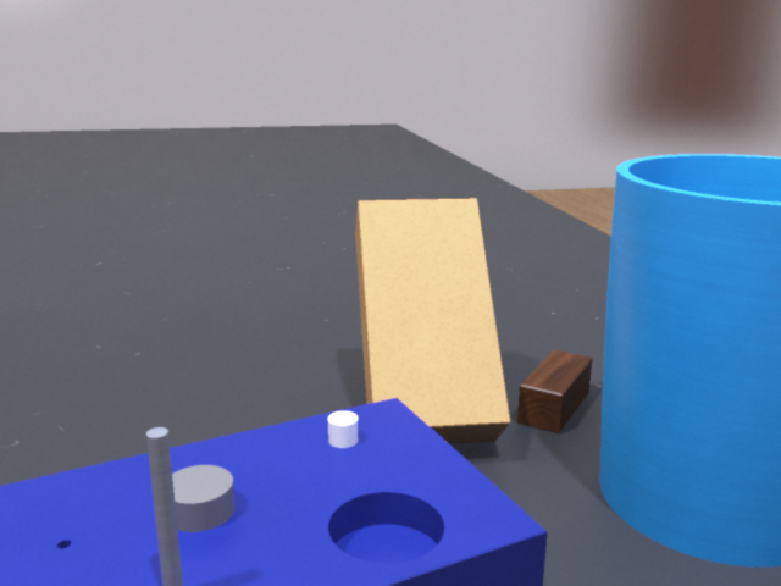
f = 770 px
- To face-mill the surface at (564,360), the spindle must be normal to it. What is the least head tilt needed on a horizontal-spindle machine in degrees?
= 90
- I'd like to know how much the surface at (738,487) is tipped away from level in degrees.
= 86
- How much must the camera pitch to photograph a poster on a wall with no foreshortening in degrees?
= 19
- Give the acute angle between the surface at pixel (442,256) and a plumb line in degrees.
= 45
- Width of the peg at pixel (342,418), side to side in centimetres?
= 1.2
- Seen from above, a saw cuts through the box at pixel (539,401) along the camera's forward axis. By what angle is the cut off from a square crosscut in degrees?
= 60
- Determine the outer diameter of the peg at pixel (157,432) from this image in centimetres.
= 0.6
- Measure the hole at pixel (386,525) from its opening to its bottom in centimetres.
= 1.4
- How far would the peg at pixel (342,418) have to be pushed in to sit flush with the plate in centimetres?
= 1.1
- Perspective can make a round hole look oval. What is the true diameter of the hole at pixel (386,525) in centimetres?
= 4.1
